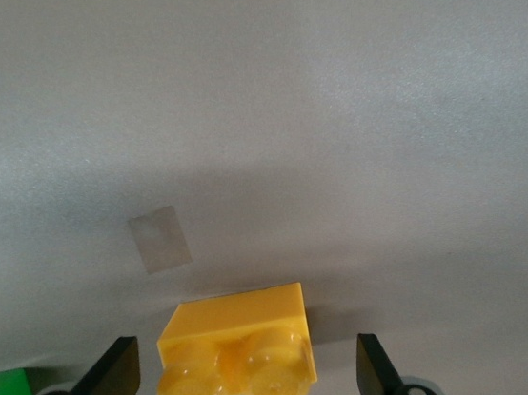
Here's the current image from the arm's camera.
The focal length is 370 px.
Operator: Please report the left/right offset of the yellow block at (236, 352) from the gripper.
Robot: left 0.2 inches
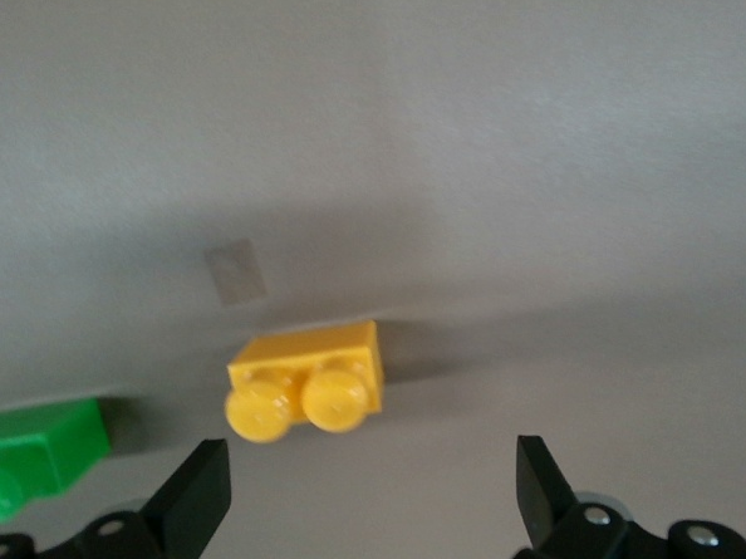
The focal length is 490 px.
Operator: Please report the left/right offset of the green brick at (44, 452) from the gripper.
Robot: left 6.0 inches
